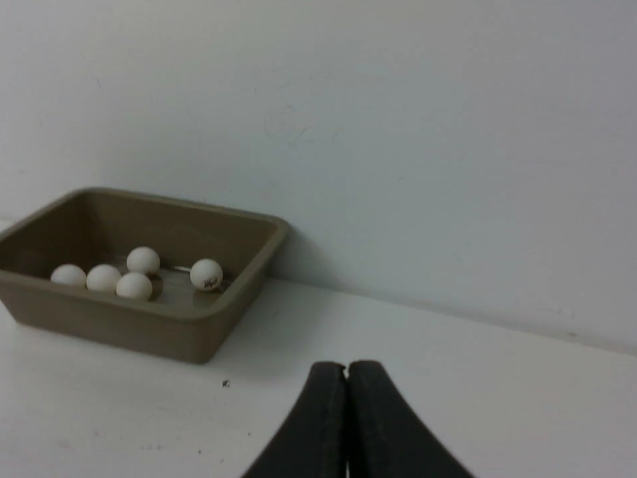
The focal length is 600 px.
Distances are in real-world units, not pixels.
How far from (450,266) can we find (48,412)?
1.491ft

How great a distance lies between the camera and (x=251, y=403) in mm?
596

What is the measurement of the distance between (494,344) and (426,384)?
0.372 ft

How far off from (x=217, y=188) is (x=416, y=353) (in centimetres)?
32.1

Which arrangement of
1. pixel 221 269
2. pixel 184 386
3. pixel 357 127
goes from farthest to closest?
pixel 221 269, pixel 357 127, pixel 184 386

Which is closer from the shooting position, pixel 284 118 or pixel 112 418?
pixel 112 418

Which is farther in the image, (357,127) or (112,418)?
(357,127)

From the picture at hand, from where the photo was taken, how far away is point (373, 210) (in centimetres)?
70.7

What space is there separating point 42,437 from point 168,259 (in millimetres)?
314

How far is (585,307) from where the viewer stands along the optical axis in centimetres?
67.8

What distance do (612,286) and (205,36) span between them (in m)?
0.523

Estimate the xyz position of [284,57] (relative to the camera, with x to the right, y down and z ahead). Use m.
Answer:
(-0.036, -0.194, 0.650)

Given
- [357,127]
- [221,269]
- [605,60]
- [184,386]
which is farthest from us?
[221,269]

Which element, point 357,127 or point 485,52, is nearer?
point 485,52

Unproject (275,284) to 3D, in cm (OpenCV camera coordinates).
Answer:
(-5.7, 5.9, 78.4)

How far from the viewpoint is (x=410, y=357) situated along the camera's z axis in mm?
663

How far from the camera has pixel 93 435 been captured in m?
0.556

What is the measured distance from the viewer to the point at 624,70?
21.63 inches

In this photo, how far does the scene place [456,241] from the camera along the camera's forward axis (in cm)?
69.1

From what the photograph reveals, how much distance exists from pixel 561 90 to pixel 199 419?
466 millimetres

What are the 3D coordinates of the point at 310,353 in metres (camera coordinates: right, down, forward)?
(-0.009, 0.127, 0.665)

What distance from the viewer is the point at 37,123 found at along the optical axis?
2.672 feet

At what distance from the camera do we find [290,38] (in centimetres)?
63.7
